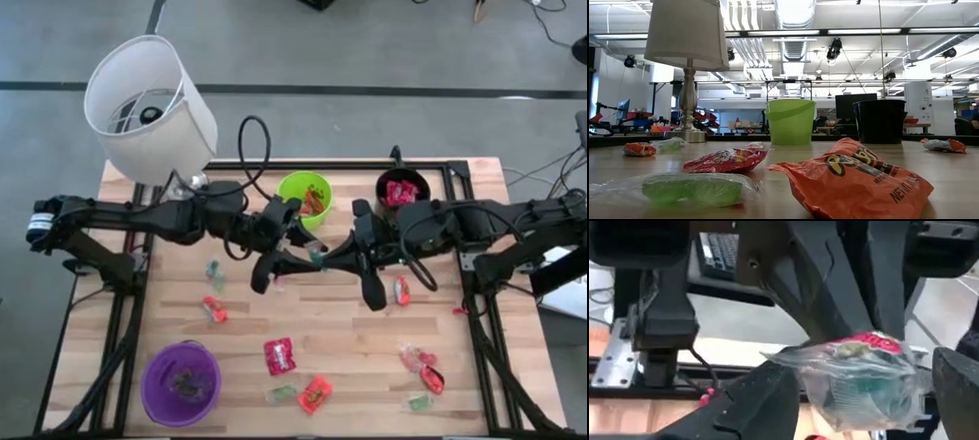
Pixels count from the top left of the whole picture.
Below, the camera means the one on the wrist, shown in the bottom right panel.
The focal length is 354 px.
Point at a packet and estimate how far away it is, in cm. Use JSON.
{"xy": [860, 386], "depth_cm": 9.1}
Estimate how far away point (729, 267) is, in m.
0.856
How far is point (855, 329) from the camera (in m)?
0.110
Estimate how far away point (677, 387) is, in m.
0.565
